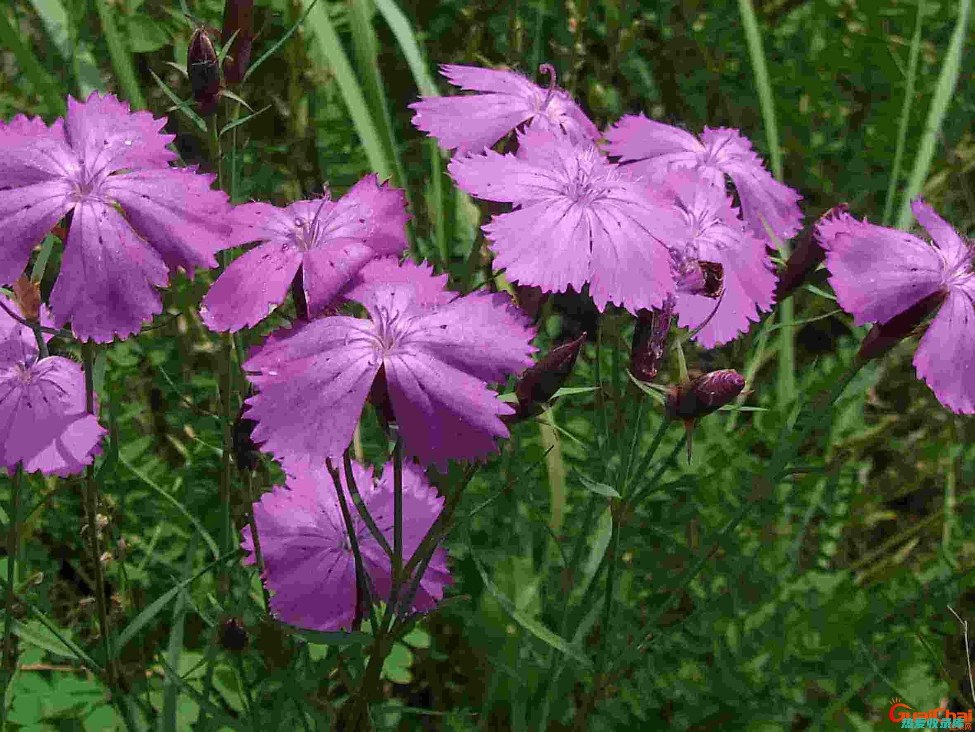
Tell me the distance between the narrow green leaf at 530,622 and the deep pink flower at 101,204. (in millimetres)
Estimated: 81 millimetres.
